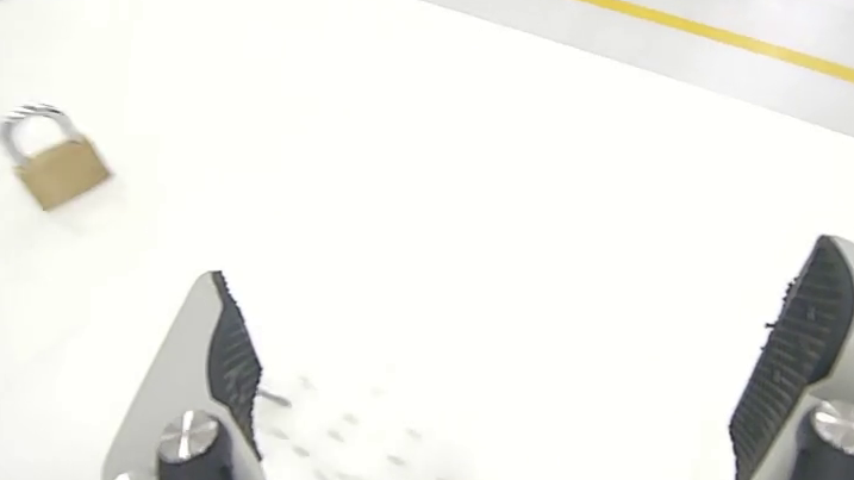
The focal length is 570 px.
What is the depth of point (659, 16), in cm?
207.5
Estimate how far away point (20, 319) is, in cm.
29.1
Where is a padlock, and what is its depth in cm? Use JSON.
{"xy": [53, 170], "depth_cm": 33.6}
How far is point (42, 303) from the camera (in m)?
0.298
